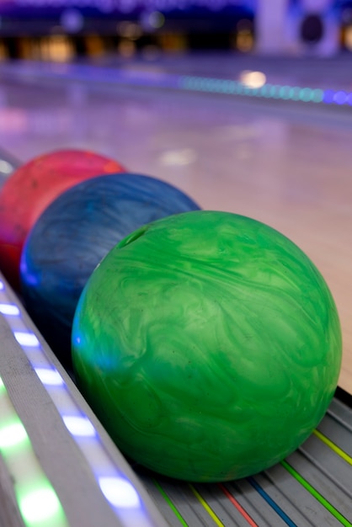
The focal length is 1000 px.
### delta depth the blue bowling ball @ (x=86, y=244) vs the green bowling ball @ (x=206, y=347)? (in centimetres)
22.2 cm

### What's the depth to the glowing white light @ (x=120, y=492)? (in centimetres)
69.5 cm

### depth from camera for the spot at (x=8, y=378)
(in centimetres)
82.1 cm

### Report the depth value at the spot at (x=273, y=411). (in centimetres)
80.7 cm

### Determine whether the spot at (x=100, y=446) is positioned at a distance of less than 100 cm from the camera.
yes

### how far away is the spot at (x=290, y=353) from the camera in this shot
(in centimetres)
80.7 cm

